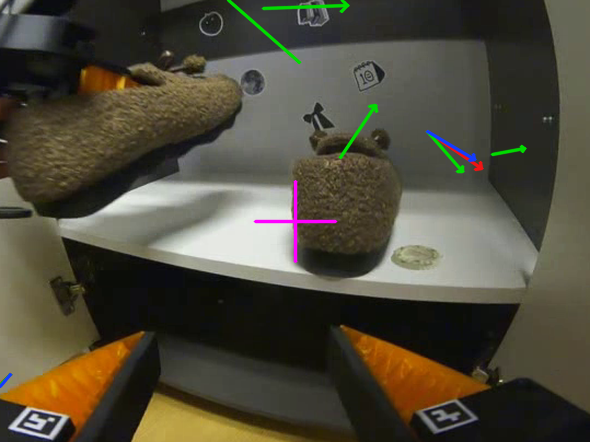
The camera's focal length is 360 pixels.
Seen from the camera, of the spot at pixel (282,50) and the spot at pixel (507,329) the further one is the spot at pixel (282,50).
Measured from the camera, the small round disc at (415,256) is 0.253 meters away.
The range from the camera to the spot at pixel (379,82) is 0.421 meters.
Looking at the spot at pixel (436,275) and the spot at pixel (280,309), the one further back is the spot at pixel (280,309).
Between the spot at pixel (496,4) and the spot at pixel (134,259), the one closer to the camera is the spot at pixel (496,4).
